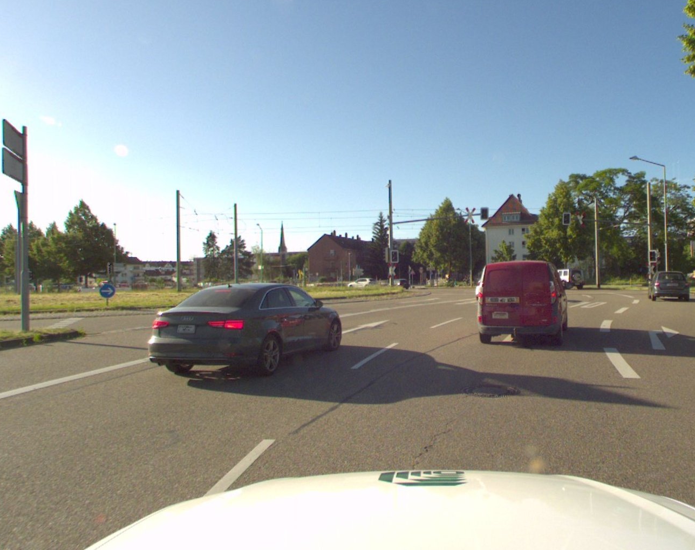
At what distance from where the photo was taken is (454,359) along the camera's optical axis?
9.05 m

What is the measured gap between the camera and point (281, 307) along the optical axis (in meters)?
8.94

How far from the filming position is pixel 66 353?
1107cm

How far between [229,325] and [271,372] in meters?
1.36

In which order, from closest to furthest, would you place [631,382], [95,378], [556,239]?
[631,382] → [95,378] → [556,239]

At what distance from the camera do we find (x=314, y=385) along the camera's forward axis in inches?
288

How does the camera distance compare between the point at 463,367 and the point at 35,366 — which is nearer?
the point at 463,367

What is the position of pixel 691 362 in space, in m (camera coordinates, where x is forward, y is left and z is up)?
(8.01, -5.74, -1.44)

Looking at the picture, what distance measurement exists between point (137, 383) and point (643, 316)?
1443 cm

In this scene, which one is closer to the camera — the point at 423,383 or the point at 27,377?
the point at 423,383

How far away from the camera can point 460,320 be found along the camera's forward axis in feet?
51.5

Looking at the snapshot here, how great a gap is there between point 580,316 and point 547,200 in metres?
41.8

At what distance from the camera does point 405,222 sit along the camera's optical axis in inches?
1610

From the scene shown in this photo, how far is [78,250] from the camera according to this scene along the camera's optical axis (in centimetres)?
8507

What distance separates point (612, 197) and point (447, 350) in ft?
179

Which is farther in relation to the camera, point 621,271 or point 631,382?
point 621,271

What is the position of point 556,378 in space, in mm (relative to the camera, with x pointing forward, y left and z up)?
(7204, -3047, -1471)

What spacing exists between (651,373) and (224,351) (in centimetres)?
616

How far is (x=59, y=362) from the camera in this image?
32.8ft

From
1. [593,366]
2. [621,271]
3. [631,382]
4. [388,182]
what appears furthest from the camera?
[621,271]

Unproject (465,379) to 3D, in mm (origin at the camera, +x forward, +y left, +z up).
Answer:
(7418, -1755, -1486)

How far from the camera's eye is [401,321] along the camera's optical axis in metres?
15.8

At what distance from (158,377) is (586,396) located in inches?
240
